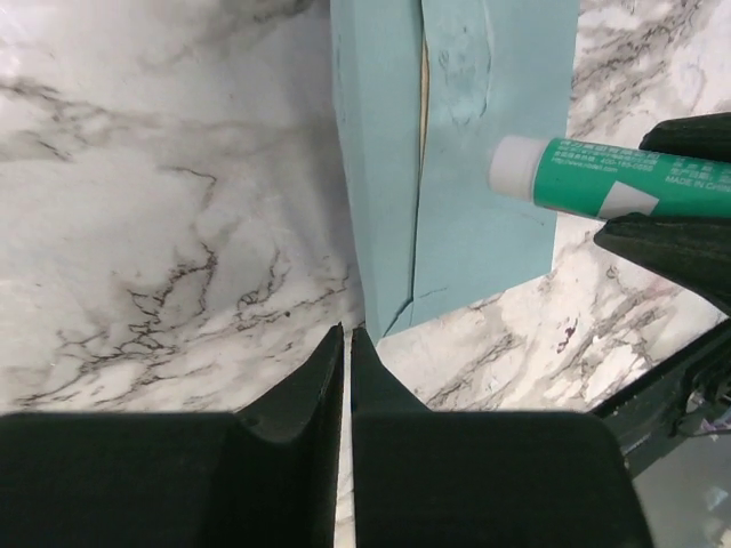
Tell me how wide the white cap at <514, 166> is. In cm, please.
1.3 cm
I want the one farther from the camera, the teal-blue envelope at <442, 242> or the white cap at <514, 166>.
the teal-blue envelope
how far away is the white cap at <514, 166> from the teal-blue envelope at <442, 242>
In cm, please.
8.6 cm
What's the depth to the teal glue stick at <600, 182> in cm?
11.0 cm
